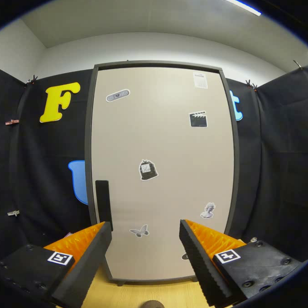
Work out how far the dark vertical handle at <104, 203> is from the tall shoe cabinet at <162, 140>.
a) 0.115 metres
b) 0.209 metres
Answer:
b
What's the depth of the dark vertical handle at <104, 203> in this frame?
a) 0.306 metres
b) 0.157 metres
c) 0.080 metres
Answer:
a
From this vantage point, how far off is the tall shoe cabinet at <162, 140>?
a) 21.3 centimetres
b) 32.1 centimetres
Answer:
b
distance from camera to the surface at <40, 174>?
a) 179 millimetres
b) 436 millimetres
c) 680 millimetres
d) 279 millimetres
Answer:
c
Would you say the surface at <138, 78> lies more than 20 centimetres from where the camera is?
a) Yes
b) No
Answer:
a
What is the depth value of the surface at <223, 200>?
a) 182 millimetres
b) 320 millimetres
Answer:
b
